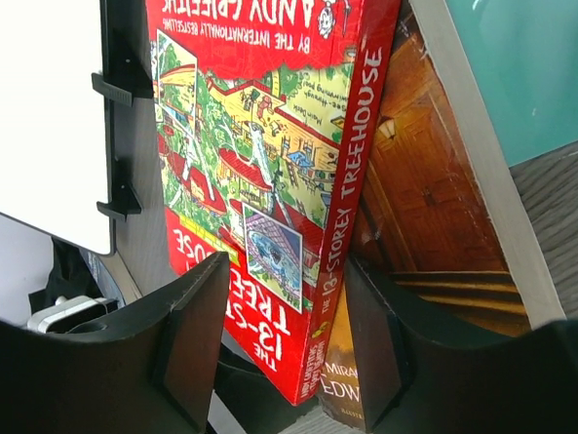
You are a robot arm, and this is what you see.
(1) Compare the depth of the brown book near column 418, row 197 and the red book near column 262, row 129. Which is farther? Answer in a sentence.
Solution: In this photo, of the brown book near column 418, row 197 and the red book near column 262, row 129, the more distant one is the red book.
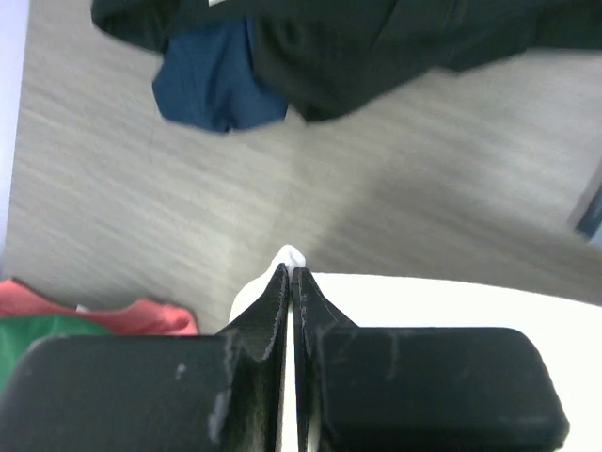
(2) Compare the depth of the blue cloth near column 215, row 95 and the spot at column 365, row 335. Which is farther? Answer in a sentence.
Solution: In this photo, of the blue cloth near column 215, row 95 and the spot at column 365, row 335, the more distant one is the blue cloth near column 215, row 95.
